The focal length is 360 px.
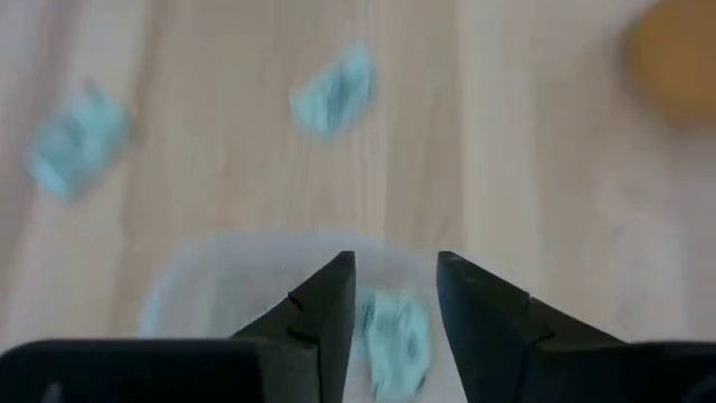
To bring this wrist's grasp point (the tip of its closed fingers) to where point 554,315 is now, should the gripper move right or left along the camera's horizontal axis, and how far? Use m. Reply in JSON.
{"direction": "right", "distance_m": 0.026}

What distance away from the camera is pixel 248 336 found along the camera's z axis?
58 mm

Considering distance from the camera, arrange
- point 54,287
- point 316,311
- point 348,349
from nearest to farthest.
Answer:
point 316,311
point 348,349
point 54,287

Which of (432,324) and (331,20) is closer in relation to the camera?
(432,324)

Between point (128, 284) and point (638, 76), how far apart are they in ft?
1.10

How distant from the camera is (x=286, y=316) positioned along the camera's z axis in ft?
0.22

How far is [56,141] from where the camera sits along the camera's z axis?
190mm

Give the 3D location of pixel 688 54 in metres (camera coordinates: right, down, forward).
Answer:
(0.193, -0.087, 0.211)

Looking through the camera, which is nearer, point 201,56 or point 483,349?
point 483,349

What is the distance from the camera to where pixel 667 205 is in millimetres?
233

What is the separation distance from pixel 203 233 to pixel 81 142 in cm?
8.1

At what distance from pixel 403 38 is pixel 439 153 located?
0.08 metres

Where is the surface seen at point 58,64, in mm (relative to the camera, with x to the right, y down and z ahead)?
(-169, -78, 202)

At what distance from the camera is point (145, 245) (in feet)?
0.61

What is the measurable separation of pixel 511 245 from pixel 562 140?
8.0 centimetres

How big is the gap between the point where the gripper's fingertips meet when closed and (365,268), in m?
0.09

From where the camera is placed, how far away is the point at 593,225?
22.3cm

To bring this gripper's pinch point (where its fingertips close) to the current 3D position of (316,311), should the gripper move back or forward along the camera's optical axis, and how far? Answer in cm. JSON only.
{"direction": "back", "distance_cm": 4.1}

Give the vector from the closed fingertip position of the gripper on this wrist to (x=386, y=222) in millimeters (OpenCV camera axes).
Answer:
(5, -8, 97)

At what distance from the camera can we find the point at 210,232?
19.3 centimetres

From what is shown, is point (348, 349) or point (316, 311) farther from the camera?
point (348, 349)

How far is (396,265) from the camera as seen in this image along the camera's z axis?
202mm

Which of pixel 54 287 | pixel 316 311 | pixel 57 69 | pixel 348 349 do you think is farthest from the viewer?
pixel 57 69

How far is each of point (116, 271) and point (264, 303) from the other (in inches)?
3.01

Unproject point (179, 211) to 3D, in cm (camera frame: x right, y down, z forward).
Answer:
(-9.6, 0.4, 19.3)

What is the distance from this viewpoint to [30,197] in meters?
0.18

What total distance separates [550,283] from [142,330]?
22.3 centimetres
